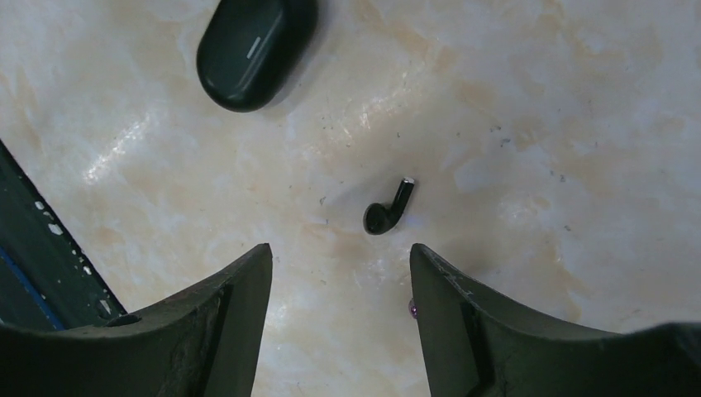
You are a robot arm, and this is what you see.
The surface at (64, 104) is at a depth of 21.0 cm.
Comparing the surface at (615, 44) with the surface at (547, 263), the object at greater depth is the surface at (547, 263).
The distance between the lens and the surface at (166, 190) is 20.8 cm.
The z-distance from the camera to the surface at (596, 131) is 13.9 cm.
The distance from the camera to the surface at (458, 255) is 17.0 cm.
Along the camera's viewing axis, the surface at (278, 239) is 19.6 cm out.
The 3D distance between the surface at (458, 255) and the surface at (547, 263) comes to 3.9 cm.
